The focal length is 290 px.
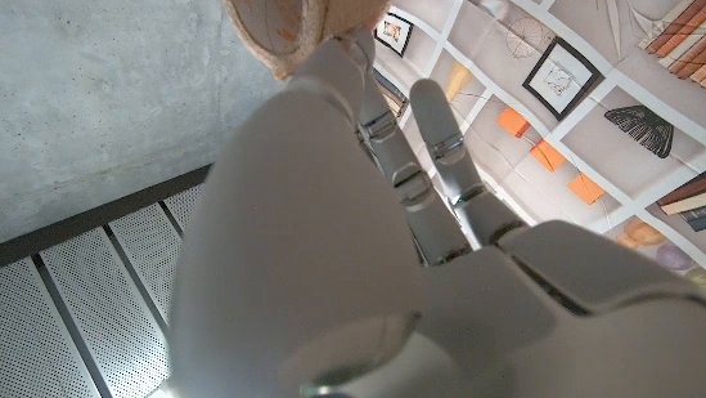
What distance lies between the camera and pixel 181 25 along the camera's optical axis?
907 mm

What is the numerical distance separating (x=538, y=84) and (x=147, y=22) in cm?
103.9

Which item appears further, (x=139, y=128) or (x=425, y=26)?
(x=139, y=128)

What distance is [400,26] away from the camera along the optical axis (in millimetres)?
722

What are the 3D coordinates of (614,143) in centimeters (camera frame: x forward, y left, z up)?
(51.1, -48.6, 9.5)

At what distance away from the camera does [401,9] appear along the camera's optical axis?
0.69 meters

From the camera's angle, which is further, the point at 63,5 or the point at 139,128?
the point at 139,128

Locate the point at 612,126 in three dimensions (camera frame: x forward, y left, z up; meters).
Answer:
(0.503, -0.476, 0.121)

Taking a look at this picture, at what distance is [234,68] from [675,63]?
4.117 ft

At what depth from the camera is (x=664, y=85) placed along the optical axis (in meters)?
0.44

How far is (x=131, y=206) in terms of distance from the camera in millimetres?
1255

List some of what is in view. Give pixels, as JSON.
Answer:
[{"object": "beige roll", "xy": [296, 1]}]

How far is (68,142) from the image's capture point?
948mm

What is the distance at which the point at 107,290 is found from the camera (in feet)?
3.61

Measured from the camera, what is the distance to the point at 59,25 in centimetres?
72.7

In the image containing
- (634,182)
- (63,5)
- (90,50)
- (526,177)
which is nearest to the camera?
(634,182)

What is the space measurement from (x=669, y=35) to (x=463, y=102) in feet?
1.12

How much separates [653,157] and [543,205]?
0.20m
